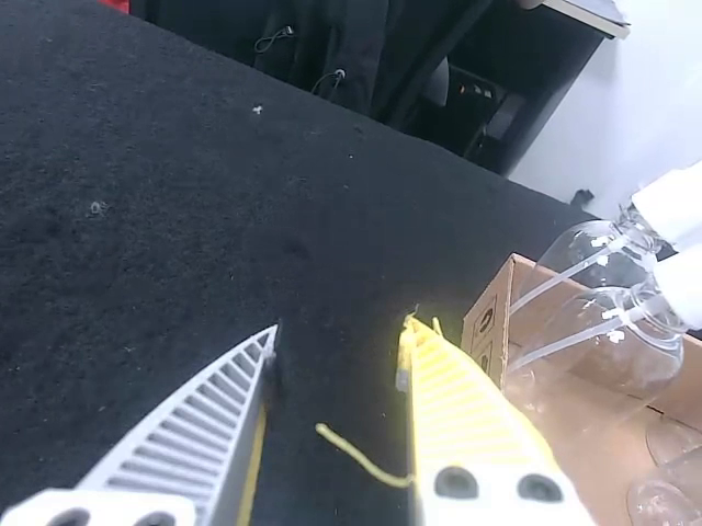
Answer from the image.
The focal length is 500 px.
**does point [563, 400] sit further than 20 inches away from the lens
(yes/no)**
no

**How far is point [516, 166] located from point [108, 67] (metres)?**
1.277 metres

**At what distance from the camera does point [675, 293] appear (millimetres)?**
151 millimetres

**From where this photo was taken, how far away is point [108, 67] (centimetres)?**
32.2 centimetres

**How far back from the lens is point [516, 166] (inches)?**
55.6 inches

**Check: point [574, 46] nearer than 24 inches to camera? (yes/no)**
no

